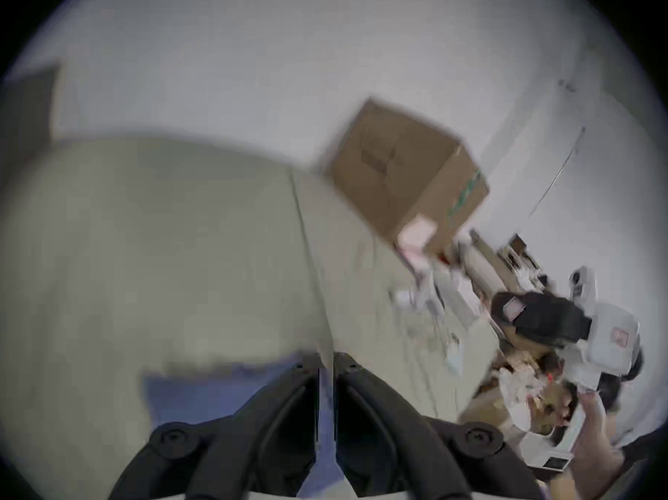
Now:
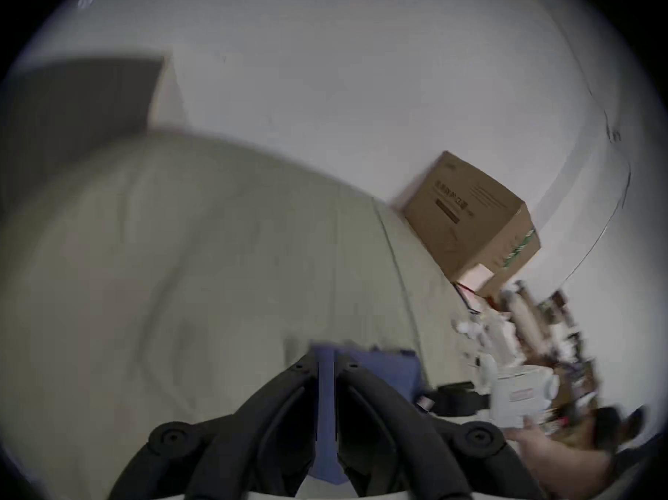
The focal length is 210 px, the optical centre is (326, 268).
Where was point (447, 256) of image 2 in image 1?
[380, 214]
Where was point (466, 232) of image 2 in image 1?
[398, 184]
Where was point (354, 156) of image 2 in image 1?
[262, 123]
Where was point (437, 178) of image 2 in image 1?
[362, 127]
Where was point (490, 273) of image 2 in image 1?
[434, 226]
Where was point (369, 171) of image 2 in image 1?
[282, 136]
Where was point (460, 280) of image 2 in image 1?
[401, 238]
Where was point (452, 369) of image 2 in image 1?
[391, 353]
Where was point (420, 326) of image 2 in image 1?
[333, 309]
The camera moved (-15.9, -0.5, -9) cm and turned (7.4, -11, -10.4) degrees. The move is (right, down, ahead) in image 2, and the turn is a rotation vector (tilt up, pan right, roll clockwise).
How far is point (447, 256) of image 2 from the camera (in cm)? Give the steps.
Match in image 1: (380, 214)
Lens distortion: too large to triangulate
Depth ≈ 88.6 cm
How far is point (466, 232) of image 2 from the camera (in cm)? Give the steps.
Match in image 1: (398, 184)
Lens distortion: too large to triangulate
Depth ≈ 81.6 cm
